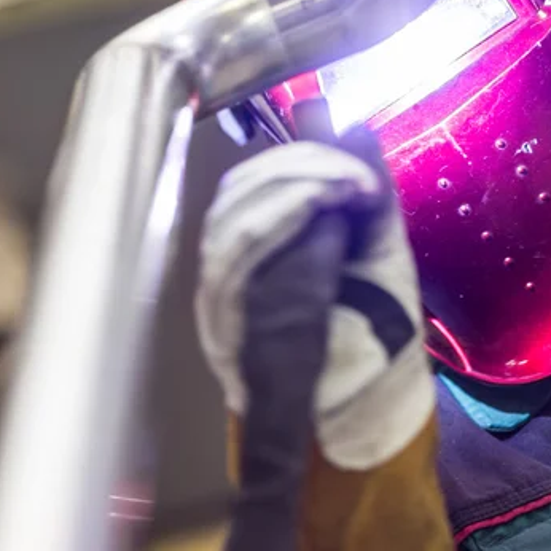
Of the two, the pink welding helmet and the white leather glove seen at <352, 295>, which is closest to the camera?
white leather glove

